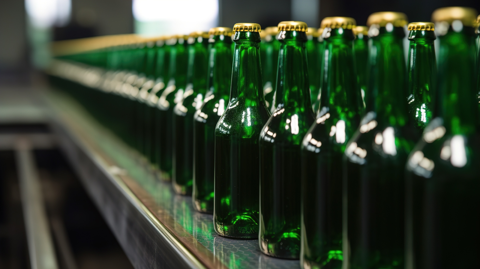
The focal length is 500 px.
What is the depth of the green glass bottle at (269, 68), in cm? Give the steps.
Opposite edges: (269, 26), (269, 109)
Physical span ≈ 14.3 cm
Span in pixels = 109 − 26 = 83 px
Distance from the camera = focal length × physical span ÷ span in pixels = 500 × 14.3 ÷ 83 = 86.1 cm
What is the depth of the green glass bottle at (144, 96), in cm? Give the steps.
Opposite edges: (152, 40), (137, 149)
Physical span ≈ 28.3 cm
Span in pixels = √((152 − 137)² + (149 − 40)²) = 110 px
Distance from the camera = focal length × physical span ÷ span in pixels = 500 × 28.3 ÷ 110 = 128.6 cm
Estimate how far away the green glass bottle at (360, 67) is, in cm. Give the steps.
Opposite edges: (363, 25), (363, 100)
Physical span ≈ 11.6 cm
Span in pixels = 100 − 25 = 75 px
Distance from the camera = focal length × physical span ÷ span in pixels = 500 × 11.6 ÷ 75 = 77.3 cm
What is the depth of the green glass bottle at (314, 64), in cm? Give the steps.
Opposite edges: (313, 27), (315, 111)
Physical span ≈ 14.0 cm
Span in pixels = √((315 − 313)² + (111 − 27)²) = 84 px
Distance from the camera = focal length × physical span ÷ span in pixels = 500 × 14.0 ÷ 84 = 83.3 cm
